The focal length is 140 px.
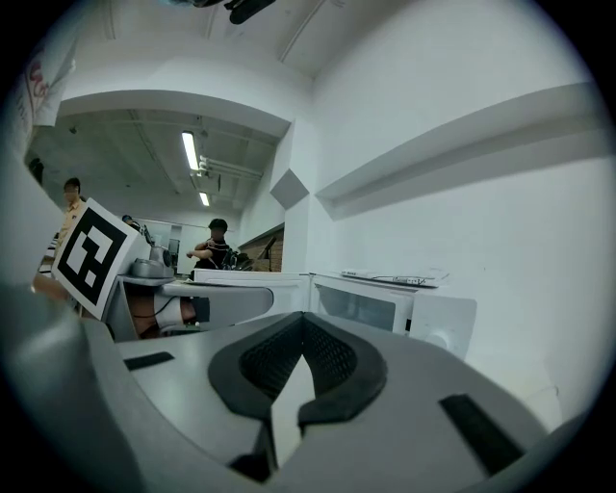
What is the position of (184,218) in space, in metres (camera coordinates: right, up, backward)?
(-4.279, 0.899, -4.160)

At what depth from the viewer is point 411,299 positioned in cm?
22.1

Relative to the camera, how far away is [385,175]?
2.084 feet

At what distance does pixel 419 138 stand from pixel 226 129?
297.7cm

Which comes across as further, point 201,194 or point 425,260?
point 201,194

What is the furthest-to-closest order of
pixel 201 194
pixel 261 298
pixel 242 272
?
pixel 201 194 > pixel 242 272 > pixel 261 298

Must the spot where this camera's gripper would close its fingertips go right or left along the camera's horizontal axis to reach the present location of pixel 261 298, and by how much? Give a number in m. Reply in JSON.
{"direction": "left", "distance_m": 0.034}

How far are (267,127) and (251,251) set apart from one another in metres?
2.859

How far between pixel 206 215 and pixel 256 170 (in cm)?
298.3

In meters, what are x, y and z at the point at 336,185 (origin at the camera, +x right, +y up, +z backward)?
(0.166, 0.331, -0.781)

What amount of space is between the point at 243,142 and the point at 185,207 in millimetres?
3564

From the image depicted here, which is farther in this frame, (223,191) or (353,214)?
(223,191)

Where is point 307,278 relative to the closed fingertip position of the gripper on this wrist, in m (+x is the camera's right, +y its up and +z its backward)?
(0.009, -0.065, -0.377)

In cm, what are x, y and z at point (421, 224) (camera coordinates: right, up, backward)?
(45.4, 7.6, -49.1)

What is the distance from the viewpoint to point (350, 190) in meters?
0.828

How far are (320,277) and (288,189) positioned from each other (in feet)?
2.549

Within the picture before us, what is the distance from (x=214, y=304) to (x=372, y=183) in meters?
0.837

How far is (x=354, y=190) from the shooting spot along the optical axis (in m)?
0.820

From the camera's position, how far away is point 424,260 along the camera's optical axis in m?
0.465

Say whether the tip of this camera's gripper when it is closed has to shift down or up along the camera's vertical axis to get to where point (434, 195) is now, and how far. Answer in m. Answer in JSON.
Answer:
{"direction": "up", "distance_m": 0.239}

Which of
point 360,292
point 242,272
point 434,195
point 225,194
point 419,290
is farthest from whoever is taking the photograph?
point 225,194

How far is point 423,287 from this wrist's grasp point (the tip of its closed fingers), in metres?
0.250

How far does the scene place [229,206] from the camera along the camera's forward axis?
16.250 feet

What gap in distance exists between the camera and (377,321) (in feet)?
1.697

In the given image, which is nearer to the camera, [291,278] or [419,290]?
[419,290]

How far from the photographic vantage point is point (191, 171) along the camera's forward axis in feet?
8.829

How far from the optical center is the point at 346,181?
28.78 inches
